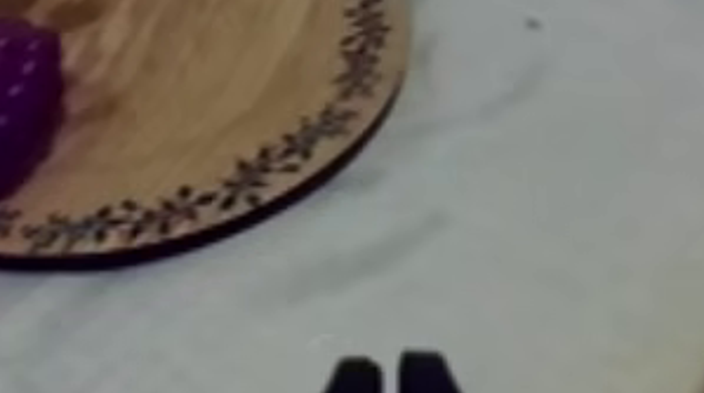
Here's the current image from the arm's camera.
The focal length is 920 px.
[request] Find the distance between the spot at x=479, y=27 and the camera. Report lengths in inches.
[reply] That's 17.9 inches.
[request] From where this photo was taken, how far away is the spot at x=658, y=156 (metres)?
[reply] About 0.401 metres.
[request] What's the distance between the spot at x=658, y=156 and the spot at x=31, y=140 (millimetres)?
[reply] 270 millimetres or so.
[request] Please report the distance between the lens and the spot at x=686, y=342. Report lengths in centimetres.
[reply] Looks like 33.2 centimetres.
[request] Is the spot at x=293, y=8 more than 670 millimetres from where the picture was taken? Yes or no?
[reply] No.
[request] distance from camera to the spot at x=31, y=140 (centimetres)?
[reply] Roughly 34.3 centimetres.
